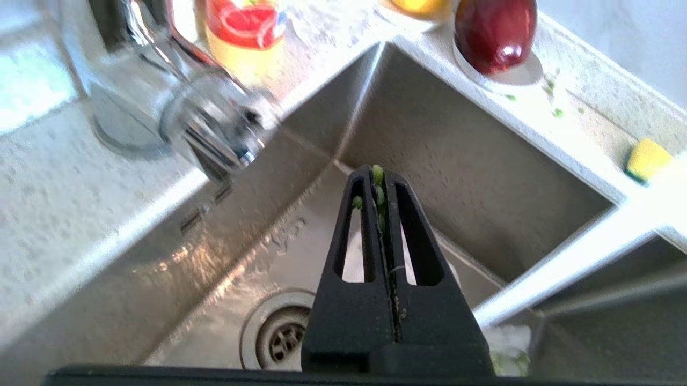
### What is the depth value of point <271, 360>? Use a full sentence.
From the look of it, point <271, 360> is 0.43 metres from the camera.

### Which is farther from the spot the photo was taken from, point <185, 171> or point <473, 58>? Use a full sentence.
Of point <185, 171> and point <473, 58>, the one sitting further away is point <473, 58>.

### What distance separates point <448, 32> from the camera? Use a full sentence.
Relative to the camera, point <448, 32> sits at a depth of 0.39 metres.

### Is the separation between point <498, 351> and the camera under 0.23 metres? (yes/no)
no

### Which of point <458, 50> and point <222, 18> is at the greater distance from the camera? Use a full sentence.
Of the two, point <458, 50> and point <222, 18>, the farther is point <458, 50>.

